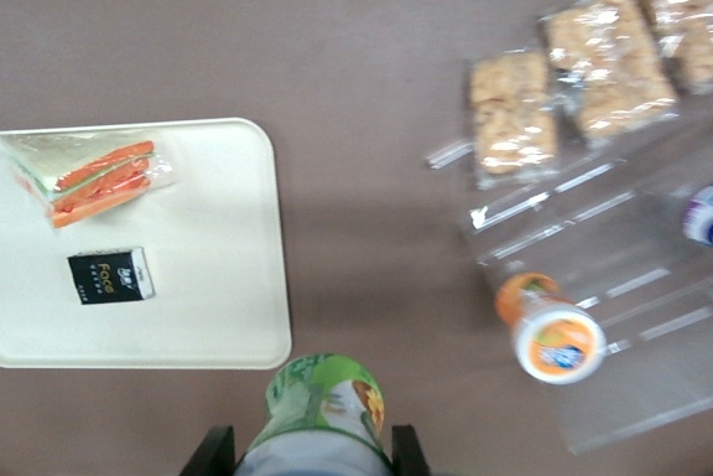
Input: Should the camera pan right to bring the lid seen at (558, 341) to the centre of the shot?
Output: yes
Input: Which side, left or right, should the arm veer to avoid clipping the lid?
Output: left
